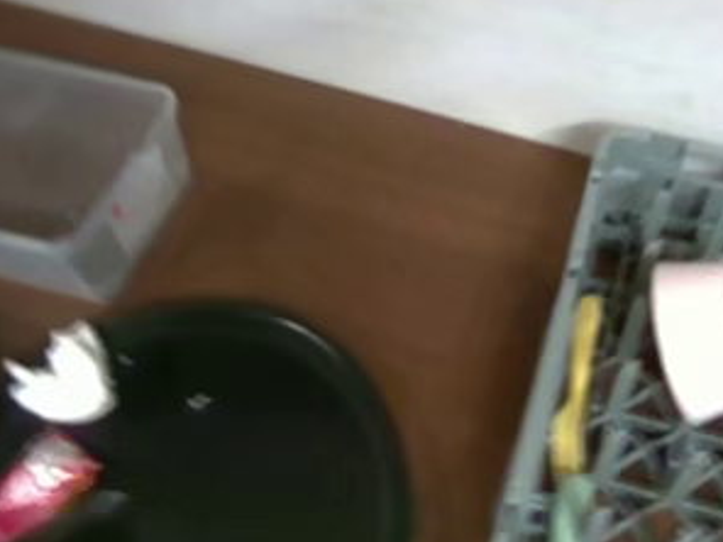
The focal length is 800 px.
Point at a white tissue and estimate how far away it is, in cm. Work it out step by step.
Position in the image: (64, 394)
Opposite edges: (51, 344), (69, 423)
Apparent size = √((69 - 51)² + (423 - 344)²) = 81 px
Physical size ≈ 6.1 cm
Depth = focal length × physical size / apparent size = 800 × 6.1 / 81 = 60.2 cm
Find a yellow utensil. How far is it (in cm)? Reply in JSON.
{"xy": [570, 421], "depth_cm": 59.0}
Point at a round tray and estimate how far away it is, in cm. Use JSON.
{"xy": [245, 443], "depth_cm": 60.6}
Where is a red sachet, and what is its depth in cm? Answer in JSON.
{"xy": [54, 472], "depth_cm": 57.6}
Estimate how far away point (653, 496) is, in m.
0.56
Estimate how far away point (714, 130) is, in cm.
70.6
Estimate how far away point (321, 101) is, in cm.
83.5
